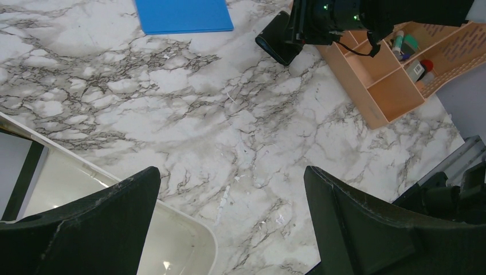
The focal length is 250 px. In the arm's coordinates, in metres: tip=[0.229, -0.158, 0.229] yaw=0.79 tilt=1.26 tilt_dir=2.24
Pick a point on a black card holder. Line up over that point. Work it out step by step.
Black card holder: pixel (282, 51)
Spot straight below the gripper: (182, 206)
Offset right in the image ≈ 0.161 m
Offset up in the image ≈ 0.292 m
Image right, in the arm's axes = (cos(yaw), sin(yaw)) = (cos(0.79), sin(0.79)) = (0.704, 0.710)
Image up, in the arm's axes = (-sin(yaw), cos(yaw)) = (-0.710, 0.704)
Move = offset right × image right + offset up × image up = 0.161 × (0.704, 0.710) + 0.292 × (-0.710, 0.704) = (-0.094, 0.320) m
Target = tip + move = (0.229, -0.158) + (-0.094, 0.320) = (0.135, 0.162) m
Distance to move = √((-0.094)² + 0.320²) = 0.334 m
Lined up already (within 0.02 m)? 0.334 ≥ 0.02, so no
